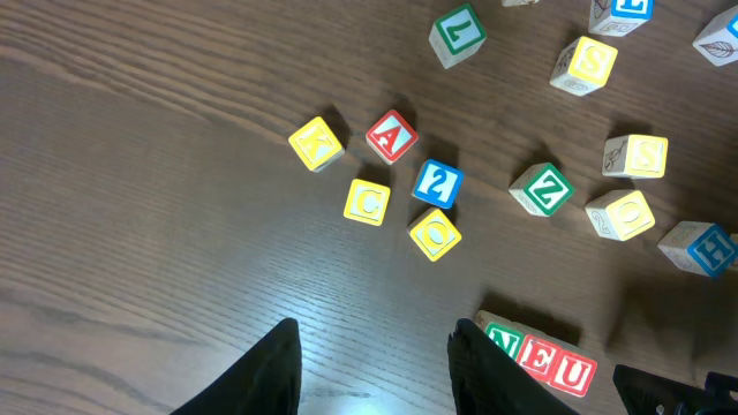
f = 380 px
**Nudging the green-edged cube near 542,189 so it sits nearer the image's vertical centre line means moving it which way, right or left?**
left

**If the green-edged cube near 542,189 were pushed sideways toward the image's middle, would it go left or right?**
left

**In the camera's view, which direction should the gripper travel to reach the yellow-faced cube near 434,234, right or left?**
right

